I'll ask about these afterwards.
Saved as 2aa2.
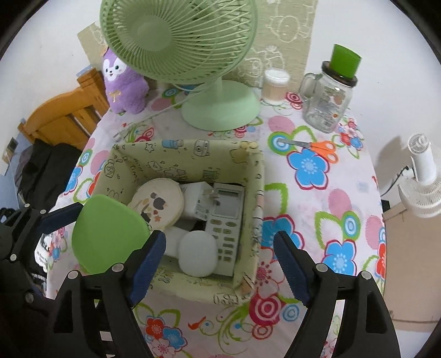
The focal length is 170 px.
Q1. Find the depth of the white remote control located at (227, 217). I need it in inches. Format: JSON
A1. {"result_in": 8.5}

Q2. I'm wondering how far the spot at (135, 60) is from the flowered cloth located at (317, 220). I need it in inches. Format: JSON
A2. {"result_in": 14.0}

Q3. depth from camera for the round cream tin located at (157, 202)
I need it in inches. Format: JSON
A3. {"result_in": 7.9}

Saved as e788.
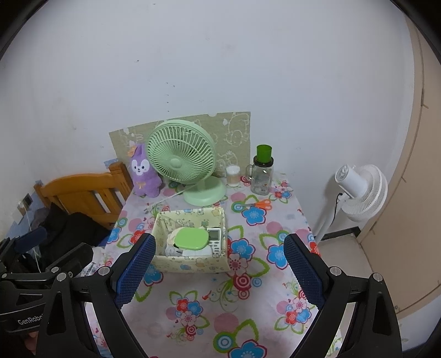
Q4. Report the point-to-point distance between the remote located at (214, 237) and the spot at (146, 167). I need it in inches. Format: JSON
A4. {"result_in": 15.2}

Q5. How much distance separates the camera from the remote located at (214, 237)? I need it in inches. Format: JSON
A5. {"result_in": 18.9}

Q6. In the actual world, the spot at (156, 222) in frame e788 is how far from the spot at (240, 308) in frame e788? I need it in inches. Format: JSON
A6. {"result_in": 12.6}

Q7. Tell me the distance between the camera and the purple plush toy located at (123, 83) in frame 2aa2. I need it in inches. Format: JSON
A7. {"result_in": 11.4}

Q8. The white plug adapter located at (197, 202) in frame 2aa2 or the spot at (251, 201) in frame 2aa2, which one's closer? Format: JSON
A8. {"result": "spot at (251, 201) in frame 2aa2"}

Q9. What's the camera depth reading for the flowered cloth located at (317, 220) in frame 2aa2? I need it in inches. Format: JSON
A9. {"result_in": 8.9}

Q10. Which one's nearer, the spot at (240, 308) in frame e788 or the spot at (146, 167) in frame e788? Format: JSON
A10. {"result": "spot at (240, 308) in frame e788"}

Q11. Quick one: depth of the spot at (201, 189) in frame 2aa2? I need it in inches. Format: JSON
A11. {"result_in": 8.2}

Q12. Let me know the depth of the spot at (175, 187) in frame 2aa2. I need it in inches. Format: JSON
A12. {"result_in": 8.2}

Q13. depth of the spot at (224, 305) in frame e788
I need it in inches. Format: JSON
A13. {"result_in": 13.5}

